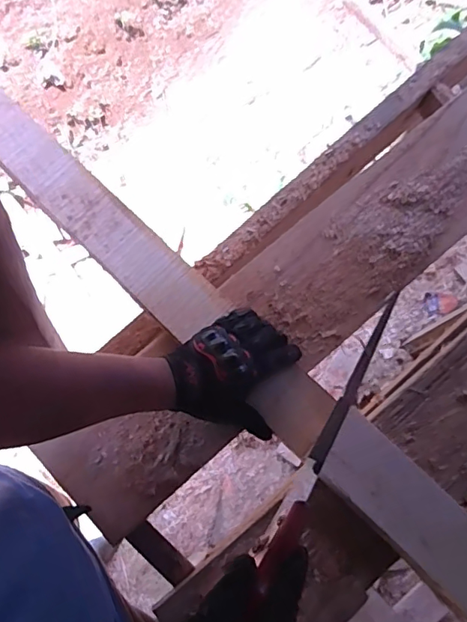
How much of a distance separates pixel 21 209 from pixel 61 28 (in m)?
0.83

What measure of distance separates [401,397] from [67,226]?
0.51 metres

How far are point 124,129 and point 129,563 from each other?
6.235ft

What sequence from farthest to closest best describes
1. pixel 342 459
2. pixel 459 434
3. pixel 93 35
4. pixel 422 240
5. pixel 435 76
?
1. pixel 93 35
2. pixel 435 76
3. pixel 422 240
4. pixel 459 434
5. pixel 342 459

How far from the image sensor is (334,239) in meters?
0.76

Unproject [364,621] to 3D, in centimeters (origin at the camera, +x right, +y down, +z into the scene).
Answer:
(31.9, 75.3, 112.3)

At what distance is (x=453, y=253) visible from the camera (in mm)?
1643

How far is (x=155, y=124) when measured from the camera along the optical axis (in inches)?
96.40

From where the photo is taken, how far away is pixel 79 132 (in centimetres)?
231.9

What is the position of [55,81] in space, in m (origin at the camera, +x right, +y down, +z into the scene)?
(-0.760, -0.927, 2.288)

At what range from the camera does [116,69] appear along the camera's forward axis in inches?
95.67

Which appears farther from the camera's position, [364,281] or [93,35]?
[93,35]

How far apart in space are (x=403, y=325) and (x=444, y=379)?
83.1 cm

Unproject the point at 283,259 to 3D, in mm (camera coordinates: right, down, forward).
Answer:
(66, -63, 736)

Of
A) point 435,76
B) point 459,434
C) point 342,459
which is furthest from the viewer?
point 435,76

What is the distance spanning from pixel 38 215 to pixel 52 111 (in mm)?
462

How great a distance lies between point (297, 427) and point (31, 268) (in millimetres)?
1644

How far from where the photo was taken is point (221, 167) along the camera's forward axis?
7.535 ft

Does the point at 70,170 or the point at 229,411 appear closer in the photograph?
the point at 229,411

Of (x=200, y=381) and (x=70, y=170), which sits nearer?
(x=200, y=381)

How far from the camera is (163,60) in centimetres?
253.1

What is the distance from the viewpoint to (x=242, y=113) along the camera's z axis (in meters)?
2.49

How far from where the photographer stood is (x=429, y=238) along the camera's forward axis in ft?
2.58
